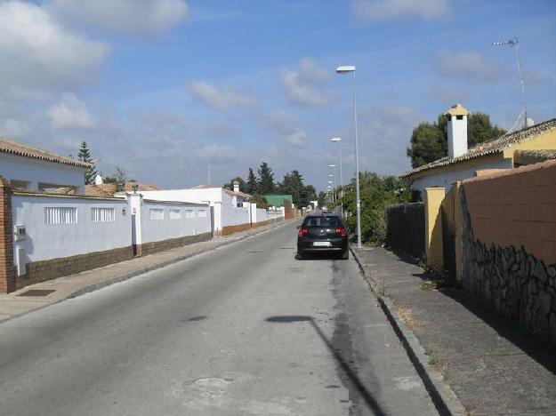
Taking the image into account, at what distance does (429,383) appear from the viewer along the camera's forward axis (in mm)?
5723

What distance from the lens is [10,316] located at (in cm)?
1025

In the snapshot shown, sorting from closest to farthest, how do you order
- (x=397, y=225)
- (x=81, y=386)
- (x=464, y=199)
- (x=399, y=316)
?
1. (x=81, y=386)
2. (x=399, y=316)
3. (x=464, y=199)
4. (x=397, y=225)

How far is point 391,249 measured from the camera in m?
23.5

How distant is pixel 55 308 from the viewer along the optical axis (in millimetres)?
11297

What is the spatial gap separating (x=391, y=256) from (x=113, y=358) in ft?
47.2

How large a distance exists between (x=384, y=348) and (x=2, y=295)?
864 centimetres

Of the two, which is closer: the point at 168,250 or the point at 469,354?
the point at 469,354

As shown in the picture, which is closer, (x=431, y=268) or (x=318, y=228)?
(x=431, y=268)

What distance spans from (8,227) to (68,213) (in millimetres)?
3301

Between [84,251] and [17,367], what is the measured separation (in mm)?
10505

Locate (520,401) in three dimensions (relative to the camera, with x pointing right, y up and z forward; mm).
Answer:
(2012, -1603, 4961)

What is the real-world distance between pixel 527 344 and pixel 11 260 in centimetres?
1050

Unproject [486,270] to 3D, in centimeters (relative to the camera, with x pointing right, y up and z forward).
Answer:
(328, -99, 945)

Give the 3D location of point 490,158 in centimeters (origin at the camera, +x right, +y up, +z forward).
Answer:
(800, 186, 2252)

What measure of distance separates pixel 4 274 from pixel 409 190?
85.9 feet

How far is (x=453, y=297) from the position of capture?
1055 cm

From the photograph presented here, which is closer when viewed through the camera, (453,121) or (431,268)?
(431,268)

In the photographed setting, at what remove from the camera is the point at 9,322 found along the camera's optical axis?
32.7 ft

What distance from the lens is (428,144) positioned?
56.0m

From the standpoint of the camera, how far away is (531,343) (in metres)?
6.77

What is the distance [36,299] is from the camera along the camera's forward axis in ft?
39.5

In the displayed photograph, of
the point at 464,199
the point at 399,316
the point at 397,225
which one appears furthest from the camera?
the point at 397,225
